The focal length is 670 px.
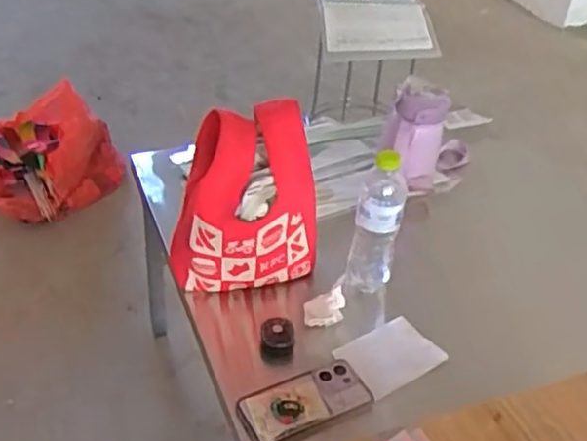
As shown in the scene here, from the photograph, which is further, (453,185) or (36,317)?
(36,317)

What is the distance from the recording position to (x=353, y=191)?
1182 mm

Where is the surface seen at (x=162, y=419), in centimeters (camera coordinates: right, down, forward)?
(-27.3, 41.2, 138.8)

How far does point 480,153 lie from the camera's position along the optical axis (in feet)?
4.399

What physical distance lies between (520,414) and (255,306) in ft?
1.284

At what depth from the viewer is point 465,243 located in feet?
4.213

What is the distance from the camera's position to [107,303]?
1.628 metres

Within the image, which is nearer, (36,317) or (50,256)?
(36,317)

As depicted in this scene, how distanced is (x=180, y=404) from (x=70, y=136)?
3.255 feet

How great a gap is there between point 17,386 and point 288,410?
0.839m

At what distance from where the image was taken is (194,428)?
137.8 centimetres

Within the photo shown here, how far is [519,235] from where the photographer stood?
50.67 inches

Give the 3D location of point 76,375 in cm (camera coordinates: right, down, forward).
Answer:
(-46.7, 33.3, 142.3)

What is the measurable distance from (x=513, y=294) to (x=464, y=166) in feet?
0.845

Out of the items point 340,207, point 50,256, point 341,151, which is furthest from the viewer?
point 50,256

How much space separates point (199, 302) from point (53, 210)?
3.377 feet

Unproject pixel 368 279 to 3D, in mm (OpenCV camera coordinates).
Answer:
(112, 89, 1025)

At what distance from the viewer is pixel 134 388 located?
1416 millimetres

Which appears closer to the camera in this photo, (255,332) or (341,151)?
(255,332)

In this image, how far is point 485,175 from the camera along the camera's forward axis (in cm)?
128.6

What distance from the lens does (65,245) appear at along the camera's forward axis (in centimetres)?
183.8

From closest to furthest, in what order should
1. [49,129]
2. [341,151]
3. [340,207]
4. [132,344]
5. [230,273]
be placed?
[230,273], [340,207], [341,151], [132,344], [49,129]

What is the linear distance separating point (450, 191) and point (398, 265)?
0.168 m
